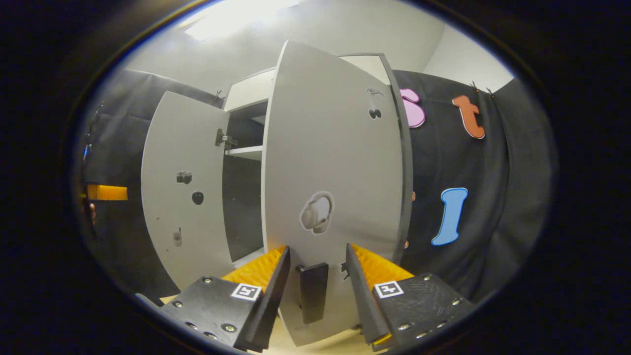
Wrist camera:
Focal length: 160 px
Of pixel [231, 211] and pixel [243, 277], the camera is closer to pixel [243, 277].
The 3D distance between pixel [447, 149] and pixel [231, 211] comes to 90.3 cm.
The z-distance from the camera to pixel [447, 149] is 49.9 cm.
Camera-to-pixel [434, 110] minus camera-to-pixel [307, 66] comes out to 34.5 cm.
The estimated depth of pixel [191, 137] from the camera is 30.7 cm.
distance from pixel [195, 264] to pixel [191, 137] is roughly 39.5 cm
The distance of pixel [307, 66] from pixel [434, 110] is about 67.6 cm.
